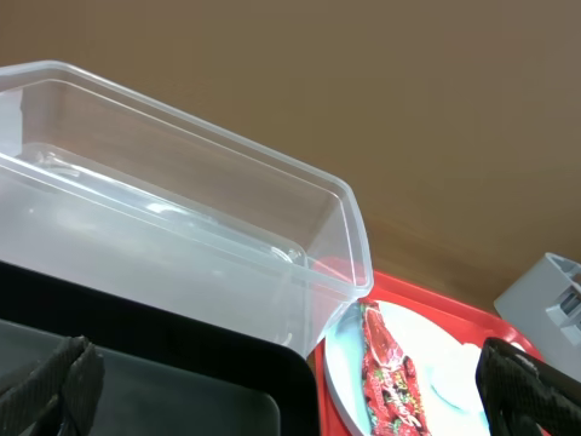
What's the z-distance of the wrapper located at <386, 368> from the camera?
Approx. 0.333 meters
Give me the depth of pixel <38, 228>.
Approx. 0.267 meters
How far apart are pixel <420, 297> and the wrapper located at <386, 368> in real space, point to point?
Approx. 0.164 meters
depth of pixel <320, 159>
Approx. 0.612 meters
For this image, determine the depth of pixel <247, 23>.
Approx. 0.517 meters
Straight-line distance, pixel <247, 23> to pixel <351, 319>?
Approx. 0.399 meters
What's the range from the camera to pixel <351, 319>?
Approx. 0.364 meters
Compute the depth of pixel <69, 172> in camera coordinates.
Approx. 0.400 meters
